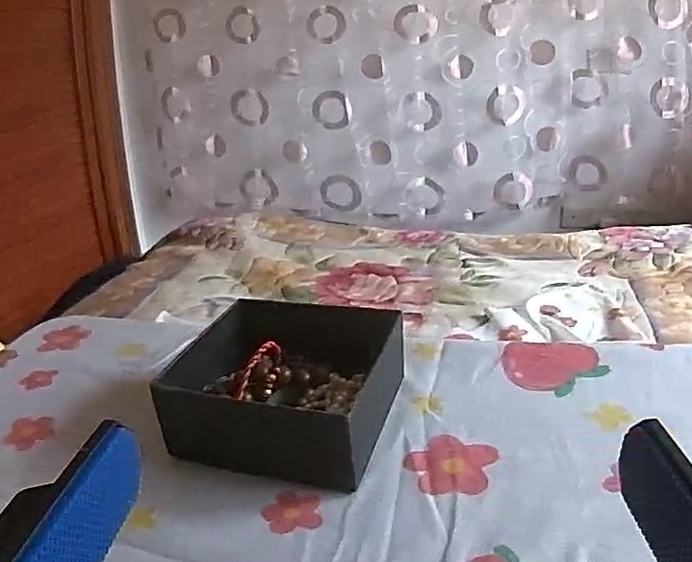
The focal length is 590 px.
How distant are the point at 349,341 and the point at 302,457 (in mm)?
116

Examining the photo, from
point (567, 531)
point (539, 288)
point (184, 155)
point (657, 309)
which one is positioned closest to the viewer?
point (567, 531)

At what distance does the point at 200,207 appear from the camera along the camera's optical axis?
7.868 feet

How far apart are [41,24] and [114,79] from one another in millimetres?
1167

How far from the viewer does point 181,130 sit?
90.22 inches

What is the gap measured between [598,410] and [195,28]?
218.3 cm

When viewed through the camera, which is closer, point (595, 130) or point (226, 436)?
point (226, 436)

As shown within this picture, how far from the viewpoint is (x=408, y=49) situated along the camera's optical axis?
2.005 m

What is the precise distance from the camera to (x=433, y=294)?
1193 mm

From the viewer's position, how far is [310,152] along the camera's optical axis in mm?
2225

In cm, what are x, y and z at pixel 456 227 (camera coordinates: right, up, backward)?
(41.9, 20.2, -222.6)

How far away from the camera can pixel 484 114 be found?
2043 mm

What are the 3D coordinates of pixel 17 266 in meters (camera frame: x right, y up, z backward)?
(-0.692, 0.026, -1.115)

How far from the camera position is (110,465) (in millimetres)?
100

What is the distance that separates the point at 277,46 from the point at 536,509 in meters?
2.086

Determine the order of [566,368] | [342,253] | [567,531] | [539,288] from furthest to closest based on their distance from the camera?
[342,253], [539,288], [566,368], [567,531]

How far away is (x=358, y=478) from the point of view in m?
0.329

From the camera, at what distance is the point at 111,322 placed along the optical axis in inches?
21.91

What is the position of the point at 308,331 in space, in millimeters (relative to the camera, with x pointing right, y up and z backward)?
(-27, -37, -431)

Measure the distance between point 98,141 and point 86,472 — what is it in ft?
4.777

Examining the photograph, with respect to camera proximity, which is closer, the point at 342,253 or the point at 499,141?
the point at 342,253

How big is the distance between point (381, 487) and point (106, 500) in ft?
0.830

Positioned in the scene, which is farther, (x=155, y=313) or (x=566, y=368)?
(x=155, y=313)
